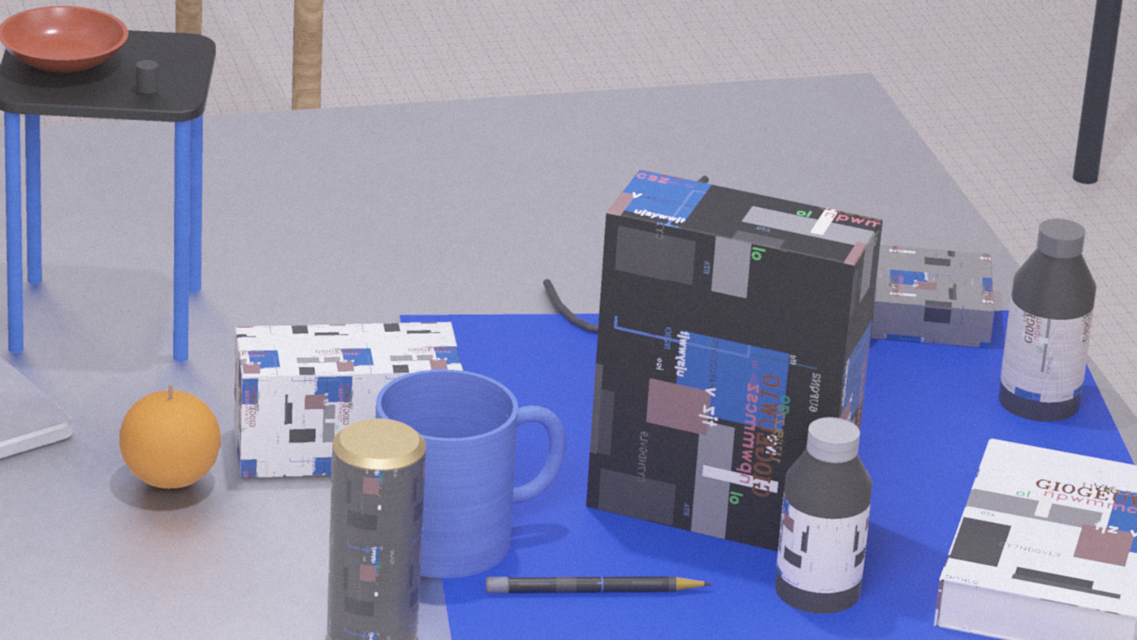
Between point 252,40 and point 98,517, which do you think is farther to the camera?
point 252,40

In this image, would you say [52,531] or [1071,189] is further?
[1071,189]

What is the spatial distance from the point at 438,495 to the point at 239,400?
0.173 m

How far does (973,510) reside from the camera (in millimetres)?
2290

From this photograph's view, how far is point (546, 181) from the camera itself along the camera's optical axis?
8.929ft

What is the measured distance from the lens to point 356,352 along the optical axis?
2336mm

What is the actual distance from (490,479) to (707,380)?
0.145 meters

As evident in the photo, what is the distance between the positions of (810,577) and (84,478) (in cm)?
45.6

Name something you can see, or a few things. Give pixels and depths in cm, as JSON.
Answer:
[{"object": "bowl", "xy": [62, 37], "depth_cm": 244.4}]

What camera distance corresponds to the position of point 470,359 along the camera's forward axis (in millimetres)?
2486

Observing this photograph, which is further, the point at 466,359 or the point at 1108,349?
the point at 1108,349

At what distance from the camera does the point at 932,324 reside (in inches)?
99.70

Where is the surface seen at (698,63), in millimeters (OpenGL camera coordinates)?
(150, 295, -4339)

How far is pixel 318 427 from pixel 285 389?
35 mm

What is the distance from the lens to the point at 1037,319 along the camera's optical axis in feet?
7.948

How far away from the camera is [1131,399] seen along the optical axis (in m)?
3.710

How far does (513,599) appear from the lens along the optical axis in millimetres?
2236

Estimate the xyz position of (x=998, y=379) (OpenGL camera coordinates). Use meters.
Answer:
(0.285, -0.040, -2.502)
